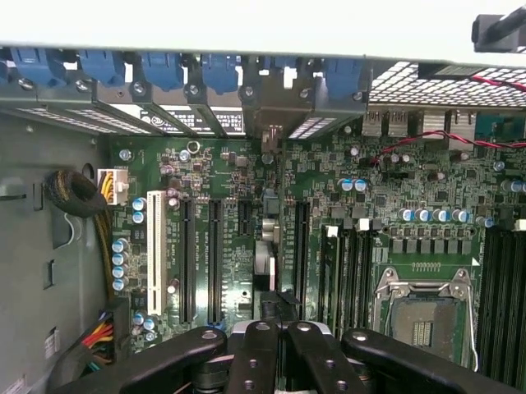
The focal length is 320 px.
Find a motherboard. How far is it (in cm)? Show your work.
Pixel: (367, 229)
Endpoints: (113, 231), (498, 251)
Size in pixels = √((498 - 113)² + (251 - 231)²) = 386 px
Actual size ≈ 28.4 cm
Depth = focal length · actual size / size in pixels = 320 · 28.4 / 386 = 23.5 cm
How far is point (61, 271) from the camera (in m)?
0.184
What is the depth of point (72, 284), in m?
0.195
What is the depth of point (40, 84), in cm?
11.1
